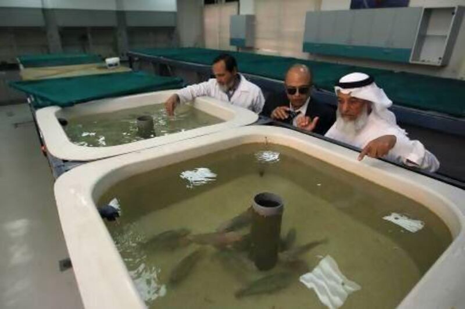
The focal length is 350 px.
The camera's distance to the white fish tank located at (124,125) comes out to 301 centimetres.
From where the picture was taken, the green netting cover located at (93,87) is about 334 centimetres away.
